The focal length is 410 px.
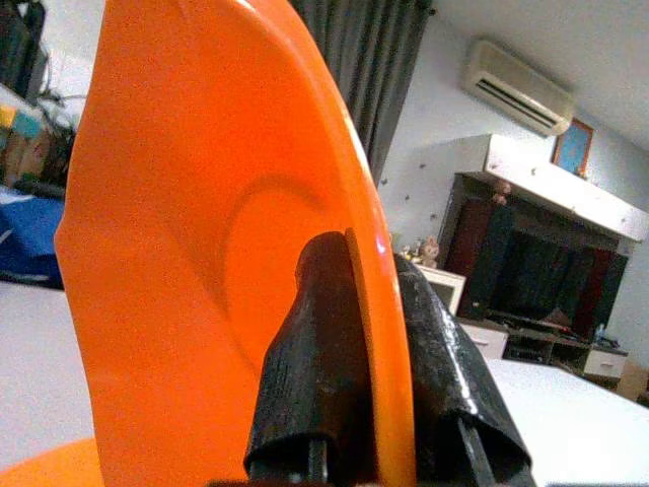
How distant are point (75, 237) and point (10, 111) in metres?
0.727

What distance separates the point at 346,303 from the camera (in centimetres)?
6.4

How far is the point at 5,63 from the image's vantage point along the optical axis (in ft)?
2.662

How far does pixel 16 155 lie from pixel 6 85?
0.157 metres

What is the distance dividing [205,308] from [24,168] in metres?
1.039

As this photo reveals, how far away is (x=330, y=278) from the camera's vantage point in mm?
68

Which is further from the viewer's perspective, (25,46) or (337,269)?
(25,46)

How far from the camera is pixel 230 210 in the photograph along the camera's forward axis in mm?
143

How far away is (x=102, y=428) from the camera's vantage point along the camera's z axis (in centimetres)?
16.7

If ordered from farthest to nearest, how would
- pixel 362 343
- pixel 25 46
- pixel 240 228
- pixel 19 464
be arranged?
1. pixel 25 46
2. pixel 19 464
3. pixel 240 228
4. pixel 362 343

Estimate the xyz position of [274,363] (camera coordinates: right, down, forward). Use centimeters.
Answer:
(-0.8, 1.8, 6.1)

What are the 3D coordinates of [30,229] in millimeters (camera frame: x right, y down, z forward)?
(-480, -14, 666)

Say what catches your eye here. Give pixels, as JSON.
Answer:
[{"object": "plate", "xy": [203, 203]}]

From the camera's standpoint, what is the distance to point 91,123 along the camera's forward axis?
15.6 centimetres

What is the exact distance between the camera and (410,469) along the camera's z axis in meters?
0.055

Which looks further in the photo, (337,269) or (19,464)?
(19,464)

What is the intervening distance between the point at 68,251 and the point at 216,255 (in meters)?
0.079

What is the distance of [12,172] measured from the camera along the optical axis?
91.7 cm
